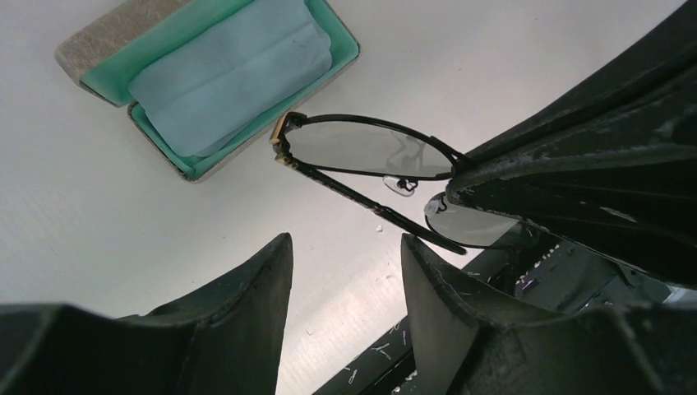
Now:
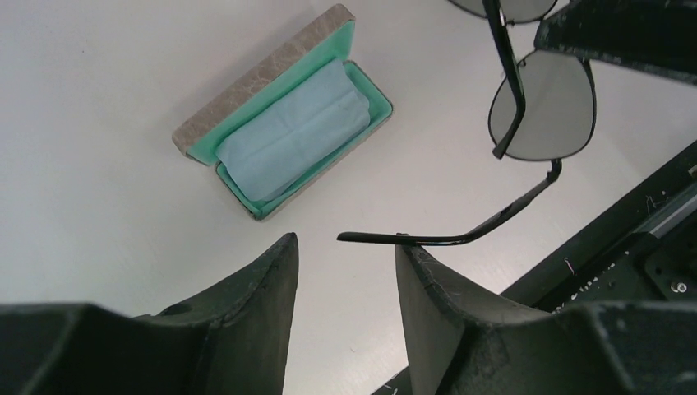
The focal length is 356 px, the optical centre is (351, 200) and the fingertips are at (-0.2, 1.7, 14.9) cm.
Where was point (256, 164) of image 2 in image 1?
[186, 108]
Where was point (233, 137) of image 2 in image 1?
[153, 69]
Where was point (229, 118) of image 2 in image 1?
[147, 35]
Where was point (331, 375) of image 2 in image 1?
[284, 362]
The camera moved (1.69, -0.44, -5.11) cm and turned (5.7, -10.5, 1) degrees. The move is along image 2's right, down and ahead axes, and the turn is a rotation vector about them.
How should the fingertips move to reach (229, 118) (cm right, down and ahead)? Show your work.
Match in image 1: (147, 35)
Lens distortion: small
Corrected for the turn = (147, 35) rotated by (-5.7, 10.5, -1) degrees = (230, 90)
Shift in y = 90 - 118 = -28 px
Pixels from centre = 90 - 200 = -110 px
Depth = (focal length × move down - pixels from centre × move ahead) / shift = (356 × (-0.44) - (-110) × (-5.11)) / (-28) = (-156.64 - 562.1) / (-28) = -718.74 / (-28) = 25.7 cm
Right of the camera = (x - centre x) × depth / focal length = (229 - 351) × 25.7 / 356 = -8.8 cm
Down from the camera = (y - centre y) × depth / focal length = (118 - 200) × 25.7 / 356 = -5.9 cm
From the fingertips = (right, down, depth) - fingertips = (-8.8, -5.9, 25.7) - (-0.2, 1.7, 14.9) = (-8.6, -7.6, 10.8) cm
Would closing now pinch that exact spot? no
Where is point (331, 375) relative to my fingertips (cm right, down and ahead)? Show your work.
Match in image 1: (284, 362)
Lens distortion: small
Corrected for the turn = (284, 362) rotated by (-5.7, 10.5, -1) degrees = (352, 404)
Shift in y = 404 - 375 = 29 px
Pixels from centre = 404 - 200 = 204 px
Depth = (focal length × move down - pixels from centre × move ahead) / shift = (356 × (-0.44) - 204 × (-5.11)) / 29 = (-156.64 - (-1042.44)) / 29 = 885.8 / 29 = 30.5 cm
Right of the camera = (x - centre x) × depth / focal length = (331 - 351) × 30.5 / 356 = -1.7 cm
Down from the camera = (y - centre y) × depth / focal length = (375 - 200) × 30.5 / 356 = 15.0 cm
From the fingertips = (right, down, depth) - fingertips = (-1.7, 15.0, 30.5) - (-0.2, 1.7, 14.9) = (-1.5, 13.3, 15.6) cm
Would closing now pinch that exact spot? no
